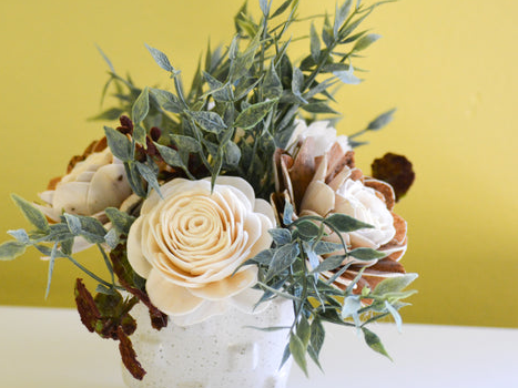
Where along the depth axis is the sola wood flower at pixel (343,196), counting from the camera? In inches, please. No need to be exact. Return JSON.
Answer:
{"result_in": 19}
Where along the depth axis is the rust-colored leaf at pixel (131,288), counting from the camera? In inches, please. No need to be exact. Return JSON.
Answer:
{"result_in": 19}
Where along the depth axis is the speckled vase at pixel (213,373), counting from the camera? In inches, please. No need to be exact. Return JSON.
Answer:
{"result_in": 20}
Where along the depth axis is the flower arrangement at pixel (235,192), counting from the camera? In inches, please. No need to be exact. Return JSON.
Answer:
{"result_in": 18}
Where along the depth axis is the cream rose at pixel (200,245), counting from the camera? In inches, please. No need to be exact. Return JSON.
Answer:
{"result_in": 18}
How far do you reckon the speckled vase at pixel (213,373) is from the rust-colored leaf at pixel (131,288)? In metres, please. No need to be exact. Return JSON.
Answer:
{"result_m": 0.07}
